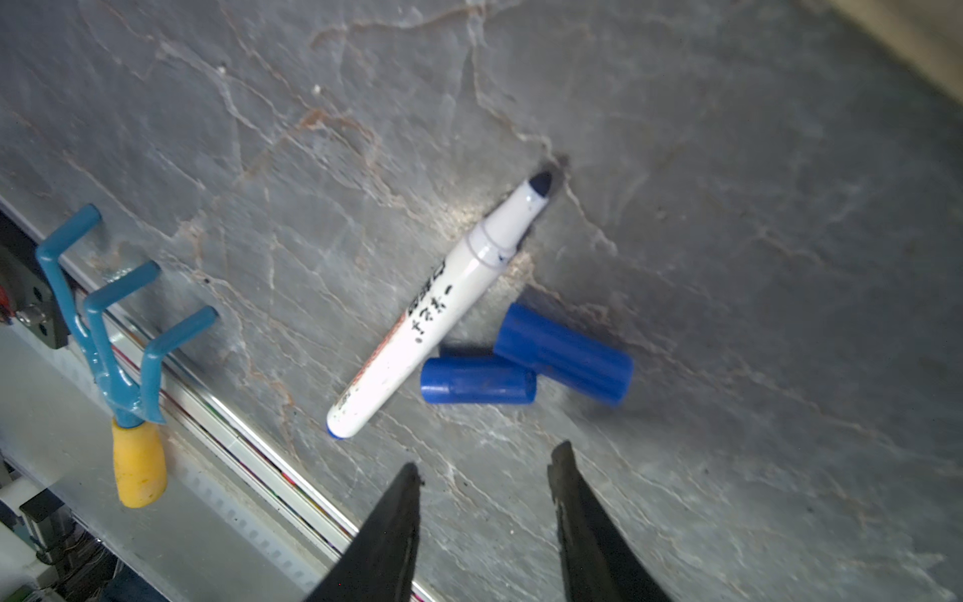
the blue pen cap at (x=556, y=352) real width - 1.2 centimetres.
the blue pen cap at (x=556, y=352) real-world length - 3.4 centimetres.
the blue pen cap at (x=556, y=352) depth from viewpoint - 8.5 centimetres.
